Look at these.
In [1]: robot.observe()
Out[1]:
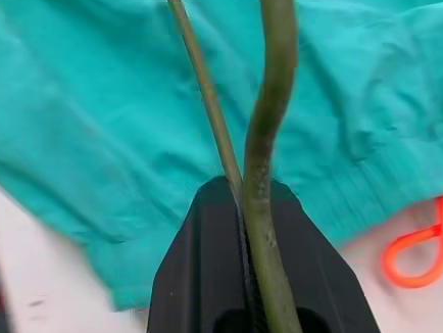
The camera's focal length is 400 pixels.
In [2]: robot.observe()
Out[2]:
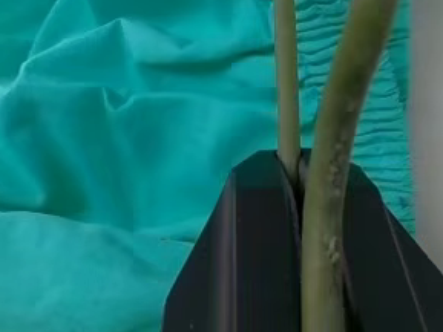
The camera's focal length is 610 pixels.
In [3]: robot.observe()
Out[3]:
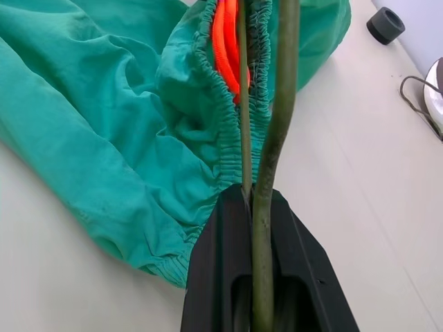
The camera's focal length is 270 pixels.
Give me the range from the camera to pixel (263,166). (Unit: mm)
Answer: about 68 millimetres
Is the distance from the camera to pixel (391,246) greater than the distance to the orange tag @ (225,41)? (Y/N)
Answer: Y
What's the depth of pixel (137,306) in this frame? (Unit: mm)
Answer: about 148 millimetres
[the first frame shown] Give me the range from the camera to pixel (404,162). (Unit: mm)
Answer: about 165 millimetres
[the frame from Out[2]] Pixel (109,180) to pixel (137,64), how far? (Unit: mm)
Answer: about 33 millimetres
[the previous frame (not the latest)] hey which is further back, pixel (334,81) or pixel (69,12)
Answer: pixel (69,12)
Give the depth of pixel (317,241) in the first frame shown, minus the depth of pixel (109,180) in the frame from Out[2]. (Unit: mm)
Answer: -96 millimetres
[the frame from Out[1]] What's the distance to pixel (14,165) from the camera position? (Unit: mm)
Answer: about 146 millimetres
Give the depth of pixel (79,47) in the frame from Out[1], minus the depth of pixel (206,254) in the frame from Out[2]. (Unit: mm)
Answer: 101 millimetres
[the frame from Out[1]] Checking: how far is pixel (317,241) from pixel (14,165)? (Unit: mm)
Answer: about 121 millimetres
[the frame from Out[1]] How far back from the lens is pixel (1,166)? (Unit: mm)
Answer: about 149 millimetres
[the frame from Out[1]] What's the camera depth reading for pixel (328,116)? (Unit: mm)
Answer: about 167 millimetres
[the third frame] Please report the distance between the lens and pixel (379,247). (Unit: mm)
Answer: about 288 millimetres
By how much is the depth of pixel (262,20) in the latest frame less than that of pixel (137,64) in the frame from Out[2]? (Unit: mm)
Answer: 58 millimetres
